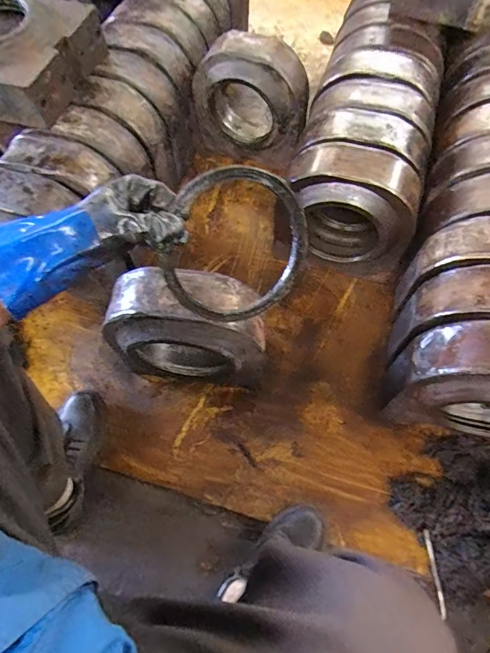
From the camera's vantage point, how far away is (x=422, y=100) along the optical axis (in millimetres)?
890

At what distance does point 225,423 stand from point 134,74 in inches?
33.78

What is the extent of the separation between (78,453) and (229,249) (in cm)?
60.2

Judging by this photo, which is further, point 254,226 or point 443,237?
point 254,226

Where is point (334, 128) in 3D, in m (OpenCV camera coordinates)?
(0.185, -0.410, 0.841)

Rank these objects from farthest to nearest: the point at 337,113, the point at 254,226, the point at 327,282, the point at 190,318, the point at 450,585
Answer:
the point at 254,226, the point at 327,282, the point at 337,113, the point at 450,585, the point at 190,318

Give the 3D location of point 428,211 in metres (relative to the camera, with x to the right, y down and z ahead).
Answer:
(0.386, -0.243, 0.857)

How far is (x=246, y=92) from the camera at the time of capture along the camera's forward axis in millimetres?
1303

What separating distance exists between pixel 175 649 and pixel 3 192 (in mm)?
779

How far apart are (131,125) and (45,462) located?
2.404 ft

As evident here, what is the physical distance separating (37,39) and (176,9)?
0.375 meters

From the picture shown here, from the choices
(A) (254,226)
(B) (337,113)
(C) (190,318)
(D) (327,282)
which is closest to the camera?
(C) (190,318)

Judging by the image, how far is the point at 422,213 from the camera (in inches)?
34.20

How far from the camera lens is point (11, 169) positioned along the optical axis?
31.02 inches

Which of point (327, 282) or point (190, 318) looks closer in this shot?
point (190, 318)

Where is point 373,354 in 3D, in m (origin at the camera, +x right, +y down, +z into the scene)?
(0.288, 0.063, 0.915)

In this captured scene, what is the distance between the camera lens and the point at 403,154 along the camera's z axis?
79.2cm

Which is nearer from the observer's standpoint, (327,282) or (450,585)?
(450,585)

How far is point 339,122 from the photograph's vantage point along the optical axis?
85.3 centimetres

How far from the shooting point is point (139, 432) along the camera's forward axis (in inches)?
33.61

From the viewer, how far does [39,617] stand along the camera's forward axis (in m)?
0.297

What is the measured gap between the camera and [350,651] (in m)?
0.293

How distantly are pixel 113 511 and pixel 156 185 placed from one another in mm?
629
